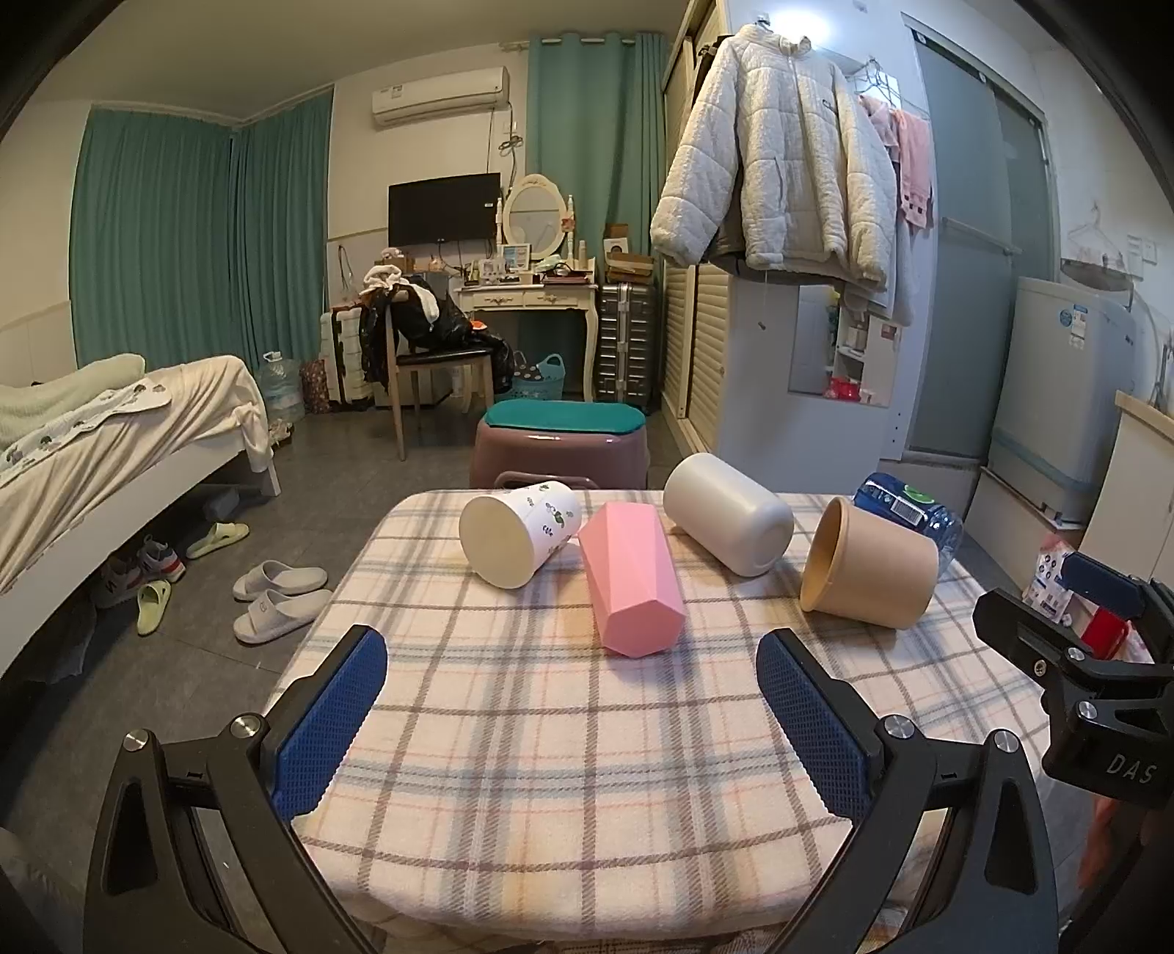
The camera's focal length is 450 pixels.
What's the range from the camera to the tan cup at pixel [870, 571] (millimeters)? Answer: 248 millimetres
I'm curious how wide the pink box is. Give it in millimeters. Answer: 55 millimetres
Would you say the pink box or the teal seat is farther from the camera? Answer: the teal seat
